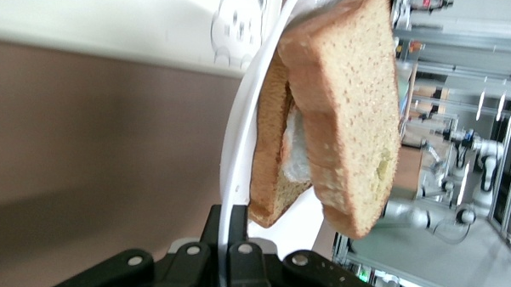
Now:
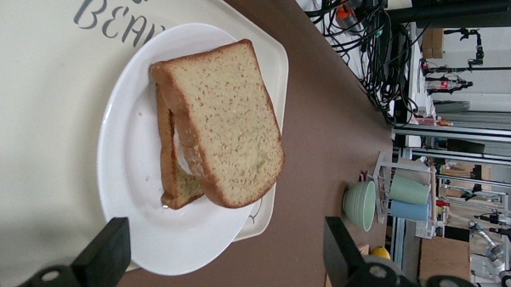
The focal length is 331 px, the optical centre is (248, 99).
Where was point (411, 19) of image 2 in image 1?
out of view
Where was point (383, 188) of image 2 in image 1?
hidden
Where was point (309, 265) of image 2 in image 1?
hidden
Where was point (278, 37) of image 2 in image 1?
out of view
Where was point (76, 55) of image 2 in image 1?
out of view
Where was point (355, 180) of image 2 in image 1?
hidden
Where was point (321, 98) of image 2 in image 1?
out of view
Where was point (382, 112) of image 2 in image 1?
hidden
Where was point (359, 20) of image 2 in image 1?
out of view
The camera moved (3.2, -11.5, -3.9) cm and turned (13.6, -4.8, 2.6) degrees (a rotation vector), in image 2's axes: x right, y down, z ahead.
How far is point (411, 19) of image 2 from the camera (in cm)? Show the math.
Same point in image 1: out of view, so can't triangulate
Depth by eye: about 95.3 cm
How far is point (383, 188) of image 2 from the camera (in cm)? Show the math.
Same point in image 1: hidden, so can't triangulate
Depth by eye: about 108.5 cm
